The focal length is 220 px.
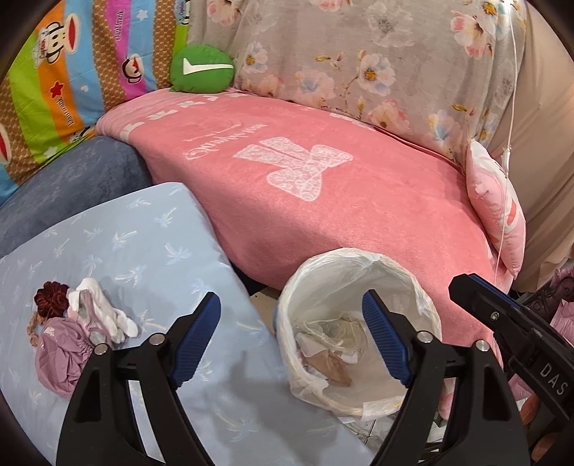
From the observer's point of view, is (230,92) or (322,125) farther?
(230,92)

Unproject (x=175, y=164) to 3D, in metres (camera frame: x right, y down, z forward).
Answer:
(-0.277, -0.166, 0.455)

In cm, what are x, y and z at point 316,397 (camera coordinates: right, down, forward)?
(2.8, 18.1, 19.5)

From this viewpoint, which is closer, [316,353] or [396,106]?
[316,353]

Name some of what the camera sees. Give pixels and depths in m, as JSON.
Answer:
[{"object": "fuzzy pink blanket", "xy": [323, 186], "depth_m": 0.432}, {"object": "round bin", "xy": [359, 326], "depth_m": 0.436}]

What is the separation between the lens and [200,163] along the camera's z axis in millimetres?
428

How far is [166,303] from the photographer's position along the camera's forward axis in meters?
0.256

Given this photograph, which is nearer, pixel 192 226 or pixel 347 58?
pixel 192 226

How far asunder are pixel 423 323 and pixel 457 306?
85 millimetres

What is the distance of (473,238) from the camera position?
0.418 m

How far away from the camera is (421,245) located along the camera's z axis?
1.204 ft

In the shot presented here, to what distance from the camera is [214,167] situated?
0.420 meters

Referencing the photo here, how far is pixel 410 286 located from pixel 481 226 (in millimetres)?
417

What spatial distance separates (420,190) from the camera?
0.505 meters

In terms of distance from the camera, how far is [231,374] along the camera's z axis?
21.4 cm

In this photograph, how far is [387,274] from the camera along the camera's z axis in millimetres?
337

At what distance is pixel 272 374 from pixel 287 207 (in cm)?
26.3

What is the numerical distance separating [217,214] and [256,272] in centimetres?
15.6
